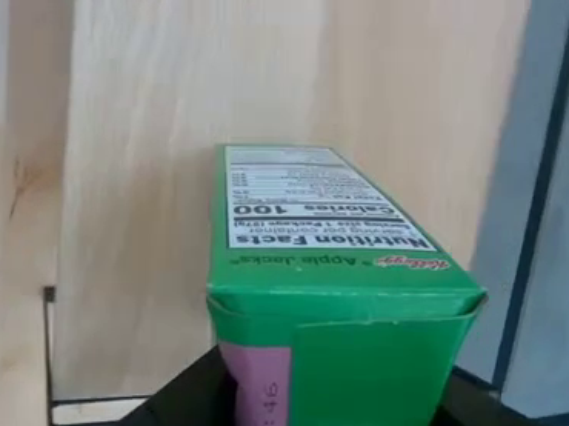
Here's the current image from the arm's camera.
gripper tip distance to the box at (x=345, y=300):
4.5 cm.
